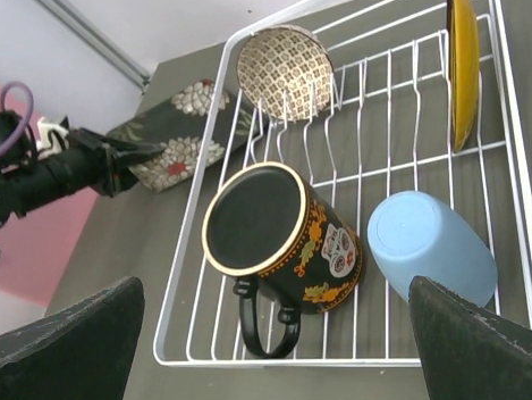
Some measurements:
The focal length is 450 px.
Q1. If this image is rotated 90 degrees clockwise, would the blue cup end up below or above the gripper?
A. below
B. above
A1. A.

Q2. Which way, right or left, should you tell someone standing behind the camera and facing the same way to turn so the blue cup is straight ahead?
A. right
B. left
A2. A.

Q3. Panning which way, right or left, would carry the rack at pixel [379, 144] out of view before it ever reaches the centre?
A. left
B. right
A3. A.

